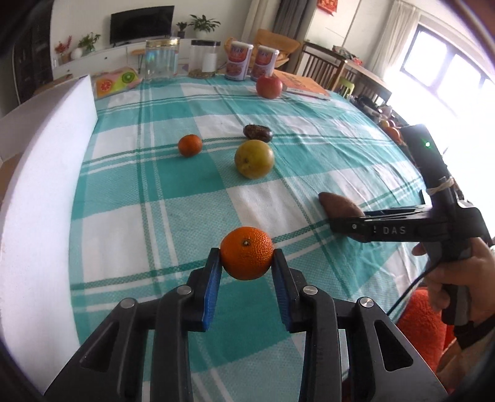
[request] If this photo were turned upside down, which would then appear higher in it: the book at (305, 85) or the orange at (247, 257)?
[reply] The orange.
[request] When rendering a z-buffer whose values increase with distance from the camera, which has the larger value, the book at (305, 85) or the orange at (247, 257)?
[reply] The book.
